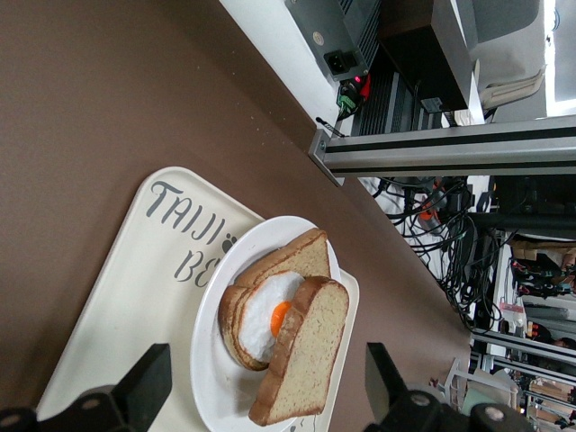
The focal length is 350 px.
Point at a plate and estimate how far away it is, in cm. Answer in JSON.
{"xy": [225, 387], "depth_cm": 33.9}
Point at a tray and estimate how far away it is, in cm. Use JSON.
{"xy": [181, 225], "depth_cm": 29.3}
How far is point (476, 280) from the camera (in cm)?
112.6
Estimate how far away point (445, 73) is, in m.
0.488
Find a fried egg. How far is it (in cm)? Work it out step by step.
Position in the image: (266, 306)
Endpoints: (248, 353), (283, 272)
Size in the image = sqrt((283 - 248)^2 + (353 - 272)^2) = 88 px
Actual size ≈ 8.2 cm
Distance = focal length * actual size / size in the image = 350 * 8.2 / 88 = 32.6 cm
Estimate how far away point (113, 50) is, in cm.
24.3
